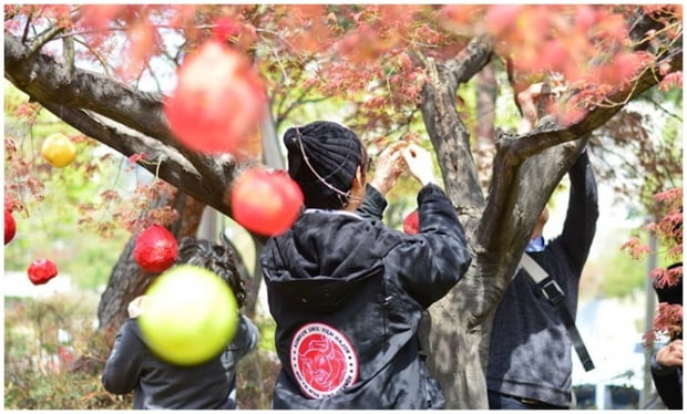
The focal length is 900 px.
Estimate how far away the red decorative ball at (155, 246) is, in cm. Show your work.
Edge pixels: (155, 224), (155, 273)
Real size ~ 20.4 cm
Size in the image = 273 - 224 = 49 px
Distance = focal length * real size / size in the image = 900 * 20.4 / 49 = 374.7 cm
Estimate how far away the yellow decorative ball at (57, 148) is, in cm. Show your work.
Edge pixels: (41, 150), (76, 150)
Real size ~ 15.7 cm
Size in the image = 76 - 41 = 35 px
Distance = focal length * real size / size in the image = 900 * 15.7 / 35 = 403.7 cm
